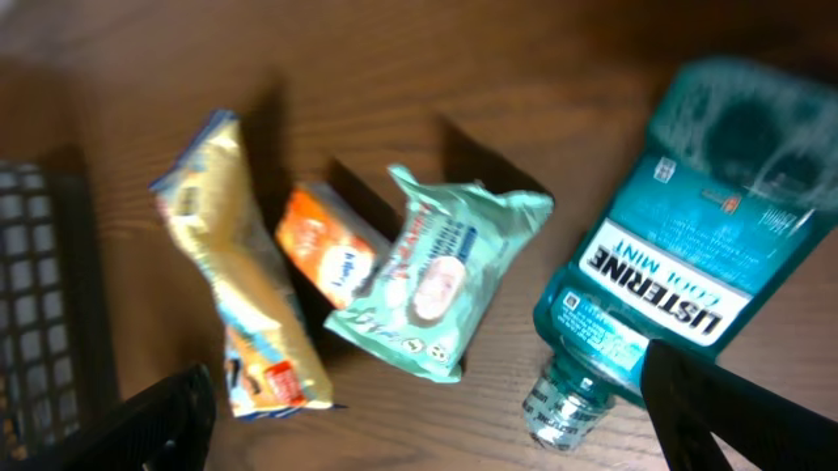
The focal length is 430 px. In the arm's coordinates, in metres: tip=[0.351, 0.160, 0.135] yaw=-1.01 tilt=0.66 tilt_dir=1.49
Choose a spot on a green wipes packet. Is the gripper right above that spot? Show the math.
Green wipes packet: pixel (411, 318)
Going straight down, the gripper lands at: (549, 301)
Gap right in the picture: about -0.068 m
Gap up in the picture: about -0.015 m
Picture right, in the arm's axes = (cos(yaw), sin(yaw)) = (cos(-1.01), sin(-1.01)) = (0.532, -0.847)
Picture up, in the arm's axes = (-sin(yaw), cos(yaw)) = (0.847, 0.532)
Move = gap right * picture right + gap up * picture up = -0.068 * (0.532, -0.847) + (-0.015) * (0.847, 0.532) = (-0.049, 0.050) m
New position = tip + move = (0.351, 0.160) + (-0.049, 0.050) = (0.302, 0.210) m
Distance to move = sqrt((-0.049)^2 + 0.050^2) = 0.070 m
Lined up (within 0.02 m)? 0.070 >= 0.02, so no
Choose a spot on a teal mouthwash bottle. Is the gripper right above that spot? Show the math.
Teal mouthwash bottle: pixel (716, 217)
Going straight down, the gripper lands at: (549, 301)
Gap right in the picture: about 0.061 m
Gap up in the picture: about 0.039 m
Picture right, in the arm's axes = (cos(yaw), sin(yaw)) = (cos(-1.01), sin(-1.01)) = (0.532, -0.847)
Picture up, in the arm's axes = (-sin(yaw), cos(yaw)) = (0.847, 0.532)
Move = gap right * picture right + gap up * picture up = 0.061 * (0.532, -0.847) + 0.039 * (0.847, 0.532) = (0.065, -0.031) m
New position = tip + move = (0.351, 0.160) + (0.065, -0.031) = (0.416, 0.129) m
Distance to move = sqrt(0.065^2 + (-0.031)^2) = 0.072 m
Lined up (within 0.02 m)? 0.072 >= 0.02, so no
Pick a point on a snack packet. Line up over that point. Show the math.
Snack packet: pixel (333, 244)
Going straight down, the gripper lands at: (549, 301)
Gap right in the picture: about -0.125 m
Gap up in the picture: about 0.021 m
Picture right, in the arm's axes = (cos(yaw), sin(yaw)) = (cos(-1.01), sin(-1.01)) = (0.532, -0.847)
Picture up, in the arm's axes = (-sin(yaw), cos(yaw)) = (0.847, 0.532)
Move = gap right * picture right + gap up * picture up = -0.125 * (0.532, -0.847) + 0.021 * (0.847, 0.532) = (-0.049, 0.117) m
New position = tip + move = (0.351, 0.160) + (-0.049, 0.117) = (0.302, 0.277) m
Distance to move = sqrt((-0.049)^2 + 0.117^2) = 0.127 m
Lined up before moving (within 0.02 m)? 0.127 >= 0.02, so no
